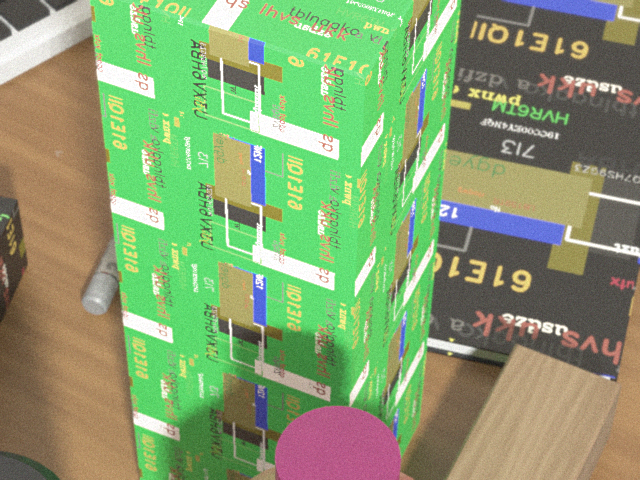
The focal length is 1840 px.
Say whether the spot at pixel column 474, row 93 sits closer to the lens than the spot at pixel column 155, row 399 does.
No.
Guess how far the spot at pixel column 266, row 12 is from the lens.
Its depth is about 0.446 m.
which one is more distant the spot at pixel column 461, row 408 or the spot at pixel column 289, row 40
The spot at pixel column 461, row 408 is the farther one.
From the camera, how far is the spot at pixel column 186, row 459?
That's 0.593 m.
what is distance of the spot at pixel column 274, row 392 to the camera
That's 0.543 m.
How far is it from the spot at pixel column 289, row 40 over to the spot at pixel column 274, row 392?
About 0.139 m, straight-line.
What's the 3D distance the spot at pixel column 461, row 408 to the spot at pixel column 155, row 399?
I get 0.128 m.
